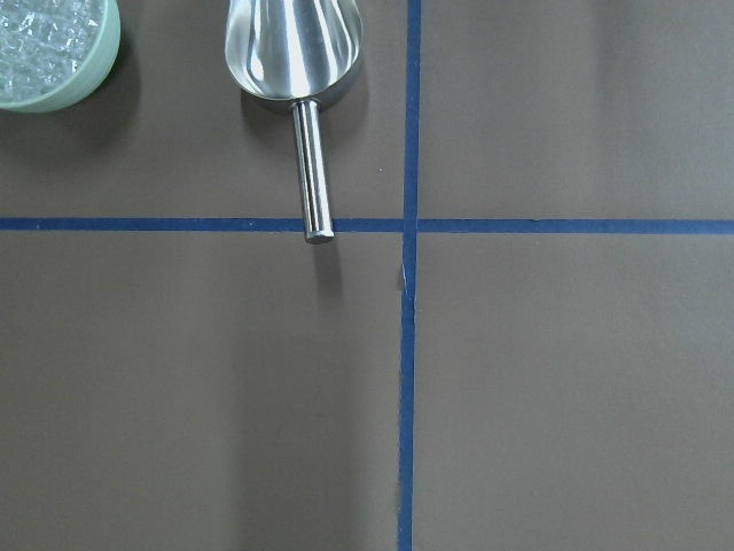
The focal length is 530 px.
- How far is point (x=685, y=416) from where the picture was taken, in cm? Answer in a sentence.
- Measured from the camera, point (x=685, y=416) is 36.6 cm away.
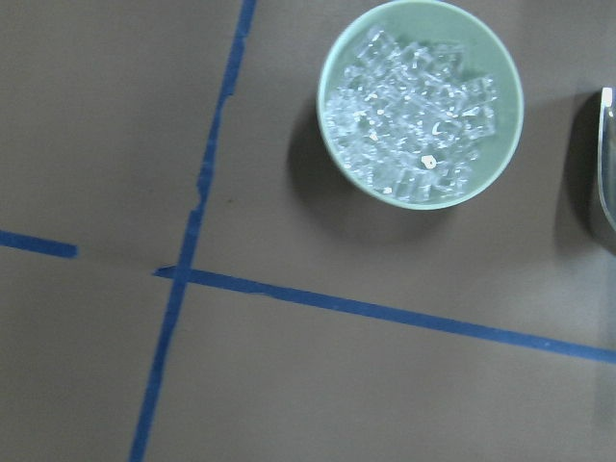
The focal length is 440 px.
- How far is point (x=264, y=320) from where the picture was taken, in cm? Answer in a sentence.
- Measured from the camera, point (x=264, y=320) is 31.9 cm away.
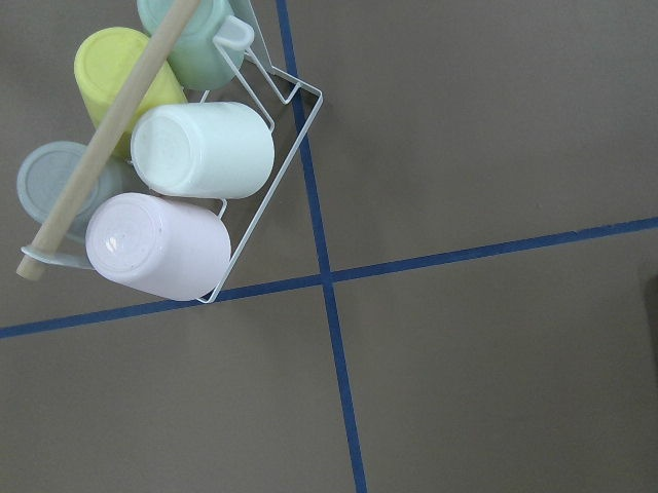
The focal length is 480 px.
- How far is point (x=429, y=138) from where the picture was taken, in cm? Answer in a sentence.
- Measured from the camera, point (x=429, y=138) is 45.7 cm away.
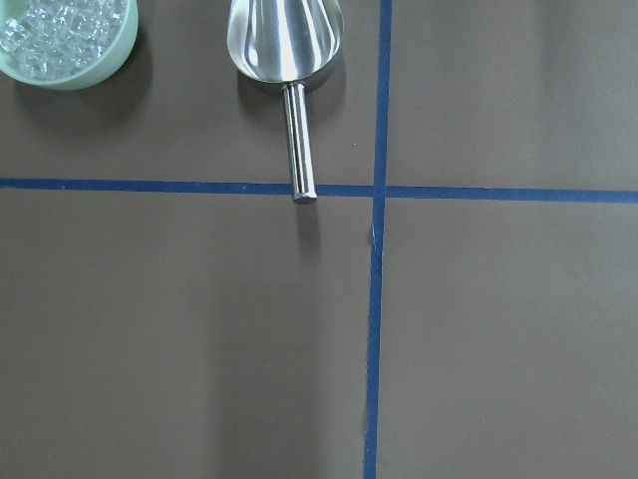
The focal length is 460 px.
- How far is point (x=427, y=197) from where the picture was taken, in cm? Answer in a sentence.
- Measured from the camera, point (x=427, y=197) is 39.5 cm away.
